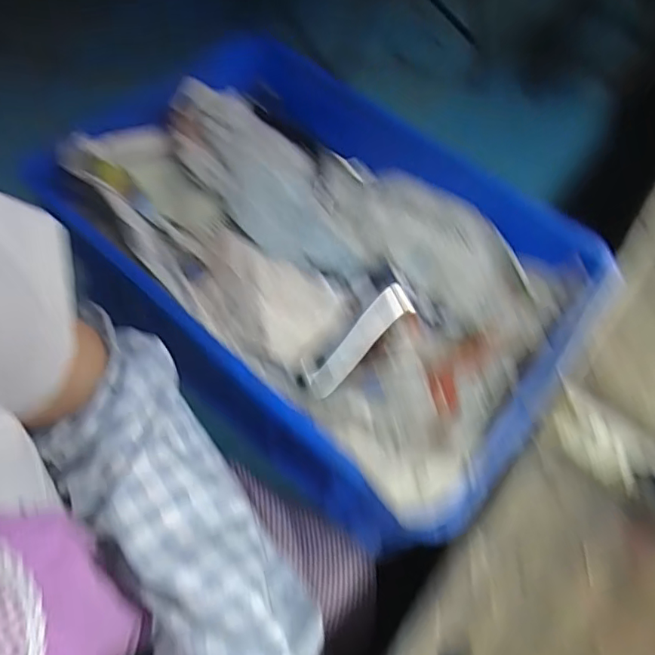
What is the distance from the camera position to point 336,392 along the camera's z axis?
1.654 ft

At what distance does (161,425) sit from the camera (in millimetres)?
336

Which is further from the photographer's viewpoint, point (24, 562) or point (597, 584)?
point (597, 584)

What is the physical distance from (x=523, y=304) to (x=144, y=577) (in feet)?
1.41

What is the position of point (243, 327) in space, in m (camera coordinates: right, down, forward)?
(-0.083, 0.000, 0.527)

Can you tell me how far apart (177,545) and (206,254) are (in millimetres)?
311

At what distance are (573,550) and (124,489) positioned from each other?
0.34 meters

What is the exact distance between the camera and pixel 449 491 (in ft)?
1.31

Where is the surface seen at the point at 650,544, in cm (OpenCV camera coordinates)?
(26.1, 17.5, 43.3)

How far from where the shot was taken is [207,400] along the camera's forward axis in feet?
1.85

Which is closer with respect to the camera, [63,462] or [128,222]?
[63,462]

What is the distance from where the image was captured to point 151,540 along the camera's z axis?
1.004 ft

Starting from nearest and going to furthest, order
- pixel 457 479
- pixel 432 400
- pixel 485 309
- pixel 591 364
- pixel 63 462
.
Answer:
pixel 63 462, pixel 457 479, pixel 432 400, pixel 591 364, pixel 485 309

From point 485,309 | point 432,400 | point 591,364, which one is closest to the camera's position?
point 432,400

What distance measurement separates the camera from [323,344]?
0.53 metres

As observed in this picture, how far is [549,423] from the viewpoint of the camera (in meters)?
0.47

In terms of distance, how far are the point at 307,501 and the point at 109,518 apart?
31.4 cm

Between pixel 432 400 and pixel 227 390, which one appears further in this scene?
pixel 227 390

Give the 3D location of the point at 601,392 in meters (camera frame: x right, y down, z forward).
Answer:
(0.254, 0.060, 0.496)

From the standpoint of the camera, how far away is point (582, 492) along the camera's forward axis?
45.1cm

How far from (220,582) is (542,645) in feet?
0.83

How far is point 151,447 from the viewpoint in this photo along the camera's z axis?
0.32m

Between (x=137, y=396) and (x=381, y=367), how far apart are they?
0.24 metres
